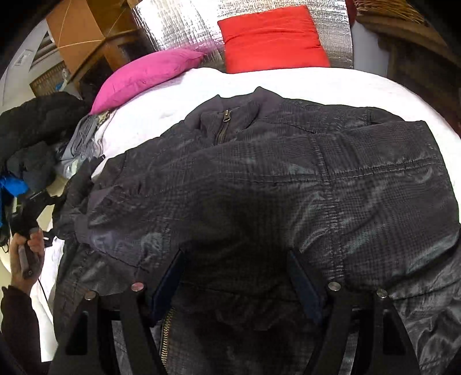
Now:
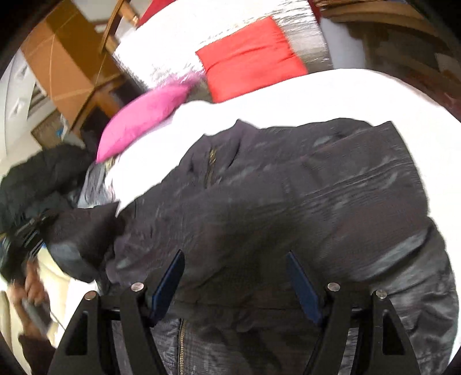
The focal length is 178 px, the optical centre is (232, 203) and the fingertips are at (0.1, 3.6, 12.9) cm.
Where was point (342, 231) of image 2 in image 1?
[380, 218]
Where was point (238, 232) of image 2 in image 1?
[258, 200]
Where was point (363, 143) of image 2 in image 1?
[400, 133]
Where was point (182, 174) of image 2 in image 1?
[186, 131]
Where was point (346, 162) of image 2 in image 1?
[384, 147]
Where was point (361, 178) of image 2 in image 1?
[400, 167]
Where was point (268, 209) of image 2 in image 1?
[297, 180]
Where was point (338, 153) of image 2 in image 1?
[376, 136]
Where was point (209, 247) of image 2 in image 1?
[217, 214]
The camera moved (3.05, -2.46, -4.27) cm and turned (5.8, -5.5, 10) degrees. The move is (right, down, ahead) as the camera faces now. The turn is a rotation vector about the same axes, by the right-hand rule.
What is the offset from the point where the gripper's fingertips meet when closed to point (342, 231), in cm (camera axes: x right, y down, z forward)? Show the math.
In image 1: (380, 218)
Lens distortion: too large to triangulate
Depth ≈ 13.4 cm
Right of the camera ≈ 9.8 cm
Down from the camera ≈ 2.5 cm
From the fingertips = (right, down, depth) - fingertips = (9.8, 2.5, 13.4) - (0.1, 3.6, 12.9) = (9.7, -1.1, 0.5) cm
Between the fingers? no
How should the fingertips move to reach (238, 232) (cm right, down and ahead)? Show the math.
In image 1: (258, 200)
Lens distortion: small
Without the rotation = (258, 200) rotated by (-5.8, 5.5, -10) degrees = (276, 212)
Disparity in x = 276 - 238 = 38 px
Pixels from centre = 276 - 232 = 44 px
Depth = (focal length * move right - pixels from centre * move ahead) / disparity = (178 * 3.05 - 44 * (-4.27)) / 38 = (542.9 - (-187.88)) / 38 = 730.78 / 38 = 19.2 cm
Right of the camera = (x - centre x) * depth / focal length = (238 - 232) * 19.2 / 178 = 0.6 cm
Down from the camera = (y - centre y) * depth / focal length = (232 - 203) * 19.2 / 178 = 3.1 cm
From the fingertips = (right, down, depth) - fingertips = (0.6, 3.1, 19.2) - (0.1, 3.6, 12.9) = (0.5, -0.5, 6.3) cm
Between the fingers? no
